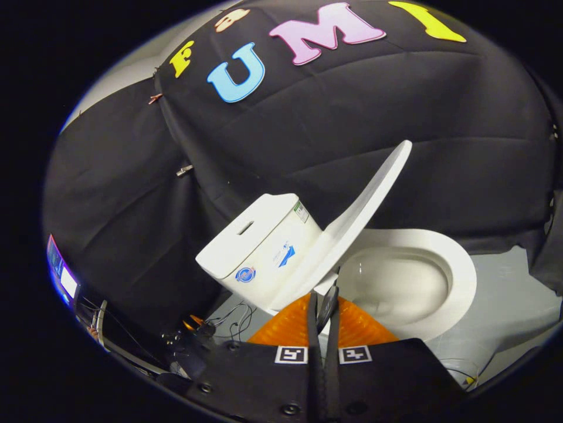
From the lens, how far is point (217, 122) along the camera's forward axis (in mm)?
878

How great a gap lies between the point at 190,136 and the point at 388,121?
1.114 m

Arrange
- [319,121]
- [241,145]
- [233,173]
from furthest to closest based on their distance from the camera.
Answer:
[233,173]
[241,145]
[319,121]

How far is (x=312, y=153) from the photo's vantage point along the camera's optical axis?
0.705 m

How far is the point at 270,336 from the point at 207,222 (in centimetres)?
123.2

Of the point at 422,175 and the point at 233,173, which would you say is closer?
the point at 422,175

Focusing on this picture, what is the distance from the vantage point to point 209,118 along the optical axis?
2.919 feet

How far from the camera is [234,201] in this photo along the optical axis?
122.6 centimetres

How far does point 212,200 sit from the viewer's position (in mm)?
1208

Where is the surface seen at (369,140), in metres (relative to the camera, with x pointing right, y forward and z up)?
(0.274, 0.545, 0.276)

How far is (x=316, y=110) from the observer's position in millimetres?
579

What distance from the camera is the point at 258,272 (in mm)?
468

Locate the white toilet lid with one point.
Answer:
[363,214]

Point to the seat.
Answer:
(460, 276)

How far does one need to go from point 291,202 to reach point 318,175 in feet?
0.826

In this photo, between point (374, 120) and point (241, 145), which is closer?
point (374, 120)

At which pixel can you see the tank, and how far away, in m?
[260, 247], 0.485 m

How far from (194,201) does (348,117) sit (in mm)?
1032

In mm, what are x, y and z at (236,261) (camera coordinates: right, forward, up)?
(-114, 445, -134)

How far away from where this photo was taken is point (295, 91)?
1.862 feet
